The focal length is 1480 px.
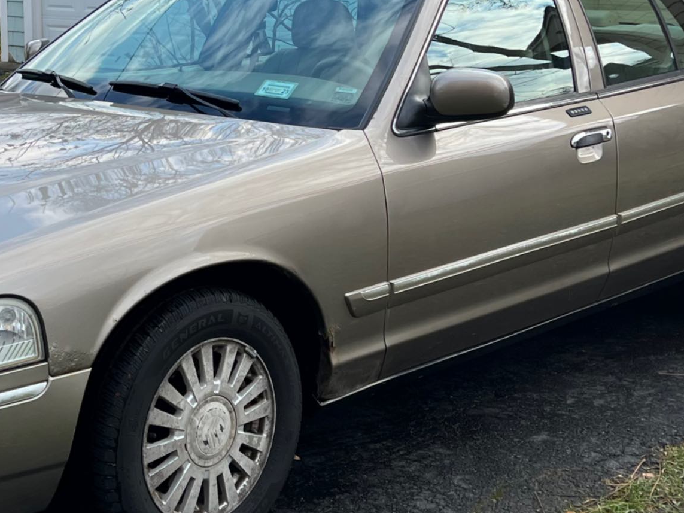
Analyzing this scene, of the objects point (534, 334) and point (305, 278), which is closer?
point (305, 278)

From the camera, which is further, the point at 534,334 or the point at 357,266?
the point at 534,334

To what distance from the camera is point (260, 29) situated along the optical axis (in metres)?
4.94

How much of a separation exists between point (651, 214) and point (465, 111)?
143 cm

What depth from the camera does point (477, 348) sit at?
495cm

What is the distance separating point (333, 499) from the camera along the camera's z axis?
14.9 feet

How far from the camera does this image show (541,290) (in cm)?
511

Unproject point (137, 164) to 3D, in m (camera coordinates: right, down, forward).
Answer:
(-0.56, -0.25, 4.03)

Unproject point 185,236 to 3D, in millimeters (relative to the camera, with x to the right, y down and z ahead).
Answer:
(-403, -52, 3766)

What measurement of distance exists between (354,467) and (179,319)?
1.29 metres

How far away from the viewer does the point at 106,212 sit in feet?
12.0

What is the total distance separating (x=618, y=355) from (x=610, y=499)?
1652 millimetres

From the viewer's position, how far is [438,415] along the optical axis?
17.6ft

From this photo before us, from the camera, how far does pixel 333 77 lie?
15.3ft

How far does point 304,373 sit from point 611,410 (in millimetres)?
1528

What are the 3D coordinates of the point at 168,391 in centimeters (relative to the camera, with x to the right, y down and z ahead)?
(-45, 35, 377)

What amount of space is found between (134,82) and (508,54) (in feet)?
4.22

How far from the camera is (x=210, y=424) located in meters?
3.91

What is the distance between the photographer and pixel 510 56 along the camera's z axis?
5.12m

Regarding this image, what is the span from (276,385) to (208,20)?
156 cm
